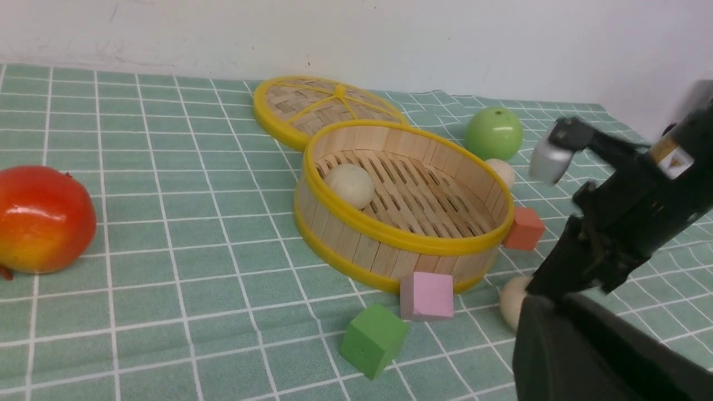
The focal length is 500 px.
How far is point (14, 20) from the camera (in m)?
0.586
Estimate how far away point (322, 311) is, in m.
0.413
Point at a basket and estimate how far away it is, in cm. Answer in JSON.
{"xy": [389, 233], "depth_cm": 42.0}
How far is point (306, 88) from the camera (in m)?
0.690
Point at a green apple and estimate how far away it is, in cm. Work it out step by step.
Pixel: (493, 133)
Edges: (464, 132), (523, 135)
Apparent span = sqrt((523 - 464)^2 + (135 - 132)^2) = 59 px
Actual span ≈ 8.0 cm
Distance = focal length * actual span / apparent span = 500 * 8.0 / 59 = 67.8 cm
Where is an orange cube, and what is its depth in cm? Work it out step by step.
Pixel: (523, 229)
Edges: (518, 249), (533, 209)
Apparent span = sqrt((533 - 518)^2 + (249 - 209)^2) = 43 px
Actual span ≈ 4.8 cm
Distance = focal length * actual span / apparent span = 500 * 4.8 / 43 = 55.8 cm
